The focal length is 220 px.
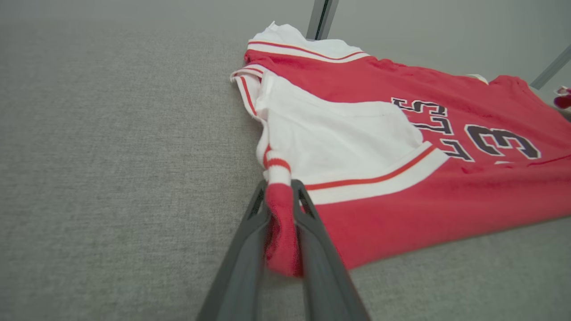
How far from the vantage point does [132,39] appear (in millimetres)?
231

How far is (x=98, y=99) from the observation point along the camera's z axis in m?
0.155

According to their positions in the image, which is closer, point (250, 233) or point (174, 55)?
point (250, 233)

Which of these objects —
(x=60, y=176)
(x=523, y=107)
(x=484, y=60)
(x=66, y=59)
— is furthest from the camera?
(x=484, y=60)

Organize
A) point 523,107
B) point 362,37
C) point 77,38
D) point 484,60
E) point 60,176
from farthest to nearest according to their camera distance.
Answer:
point 484,60 → point 362,37 → point 523,107 → point 77,38 → point 60,176

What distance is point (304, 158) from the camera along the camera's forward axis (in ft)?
0.470

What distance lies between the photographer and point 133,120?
0.147 metres

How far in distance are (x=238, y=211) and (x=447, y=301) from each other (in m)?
0.127

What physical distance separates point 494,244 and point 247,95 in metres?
0.213

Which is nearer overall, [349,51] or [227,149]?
[227,149]

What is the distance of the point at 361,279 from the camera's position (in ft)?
0.380

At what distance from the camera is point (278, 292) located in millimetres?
104

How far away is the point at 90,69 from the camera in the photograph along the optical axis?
0.590 ft

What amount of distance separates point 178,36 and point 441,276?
0.342 metres

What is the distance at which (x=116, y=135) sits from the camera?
0.448ft

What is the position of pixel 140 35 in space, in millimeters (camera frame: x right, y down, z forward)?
(-168, -157, 241)

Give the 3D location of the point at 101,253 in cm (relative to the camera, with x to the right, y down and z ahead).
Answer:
(-8.5, 3.8, 9.7)

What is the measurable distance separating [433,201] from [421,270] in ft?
0.156

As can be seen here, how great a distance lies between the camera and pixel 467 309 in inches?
4.63

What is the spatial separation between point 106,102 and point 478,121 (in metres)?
0.352

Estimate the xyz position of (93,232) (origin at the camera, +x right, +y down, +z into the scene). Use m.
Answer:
(-0.093, 0.029, 0.101)

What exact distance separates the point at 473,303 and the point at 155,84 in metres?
0.270
